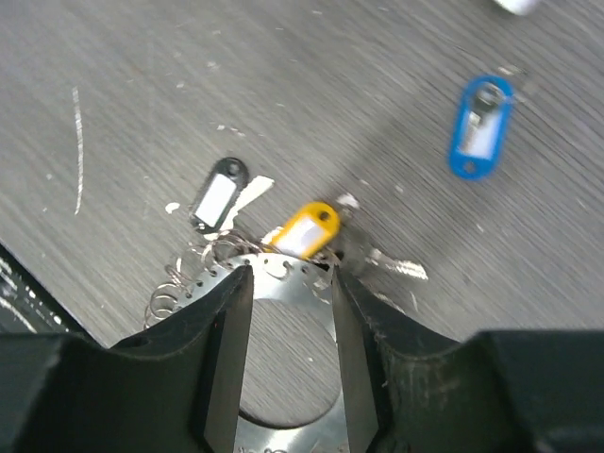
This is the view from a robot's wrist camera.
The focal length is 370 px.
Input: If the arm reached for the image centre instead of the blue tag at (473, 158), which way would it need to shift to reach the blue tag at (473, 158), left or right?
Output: right
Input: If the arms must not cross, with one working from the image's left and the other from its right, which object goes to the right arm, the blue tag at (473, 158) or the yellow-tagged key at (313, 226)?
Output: the blue tag
